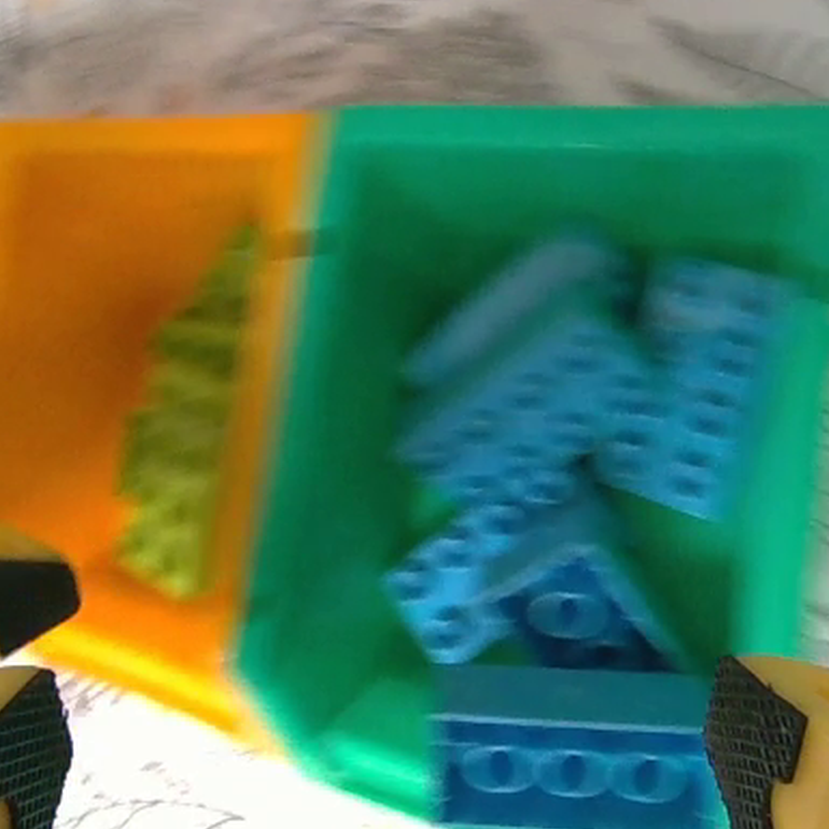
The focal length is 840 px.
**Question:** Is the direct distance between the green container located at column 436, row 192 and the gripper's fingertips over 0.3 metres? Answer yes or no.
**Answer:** No

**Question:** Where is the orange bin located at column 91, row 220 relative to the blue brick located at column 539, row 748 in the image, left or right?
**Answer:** Left

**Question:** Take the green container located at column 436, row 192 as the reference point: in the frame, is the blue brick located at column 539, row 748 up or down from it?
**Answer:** Down

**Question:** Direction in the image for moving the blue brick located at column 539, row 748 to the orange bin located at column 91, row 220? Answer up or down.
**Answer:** Up

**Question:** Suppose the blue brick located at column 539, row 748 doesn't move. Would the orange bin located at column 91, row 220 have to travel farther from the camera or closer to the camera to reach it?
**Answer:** Closer

